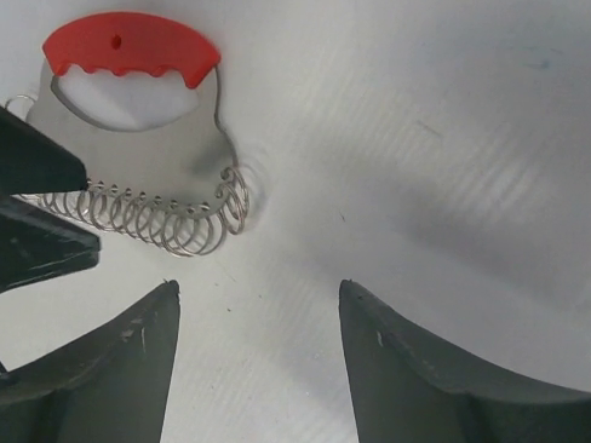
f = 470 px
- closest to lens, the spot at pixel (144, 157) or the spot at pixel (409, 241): the spot at pixel (409, 241)
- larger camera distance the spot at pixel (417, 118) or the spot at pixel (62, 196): the spot at pixel (62, 196)
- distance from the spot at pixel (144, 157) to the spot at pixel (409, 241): 13.1 cm
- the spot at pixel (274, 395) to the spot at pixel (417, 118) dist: 12.5 cm
